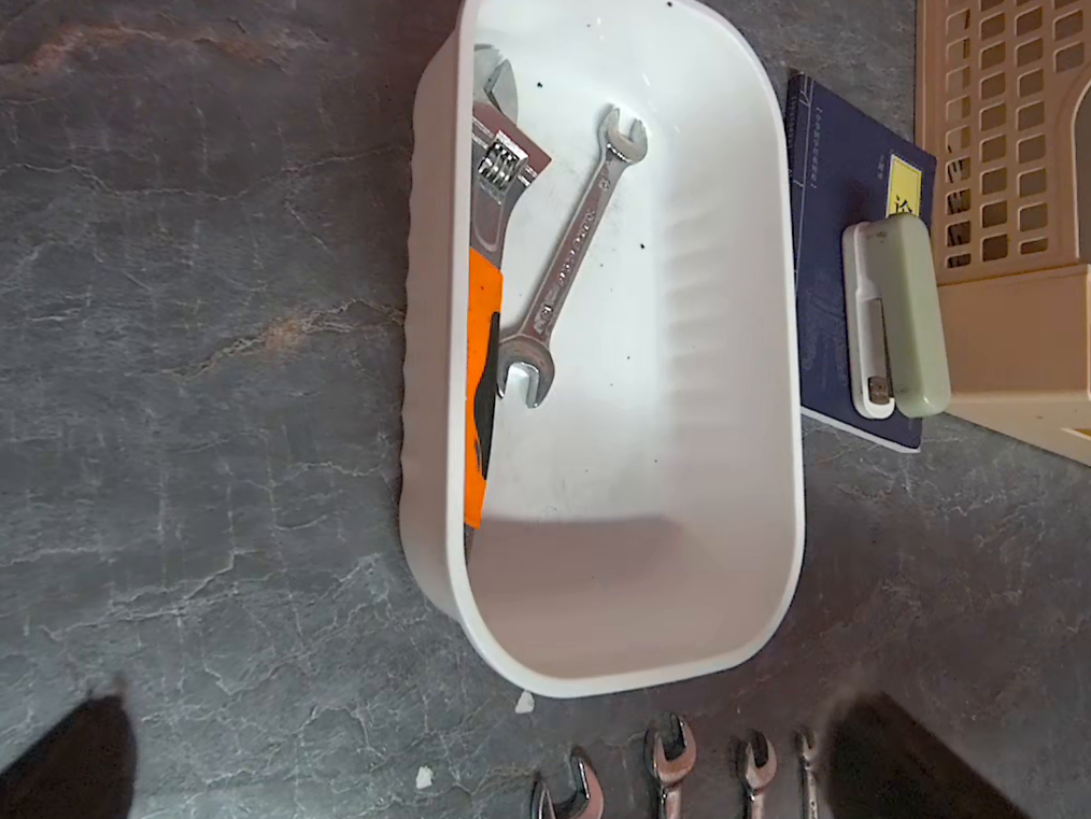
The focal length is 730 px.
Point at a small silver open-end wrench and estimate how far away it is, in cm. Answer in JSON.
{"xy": [527, 347], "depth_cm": 30.8}
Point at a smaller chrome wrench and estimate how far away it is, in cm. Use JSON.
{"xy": [757, 756], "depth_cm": 35.6}
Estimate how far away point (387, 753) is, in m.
0.266
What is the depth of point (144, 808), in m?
0.225
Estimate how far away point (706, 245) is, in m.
0.352
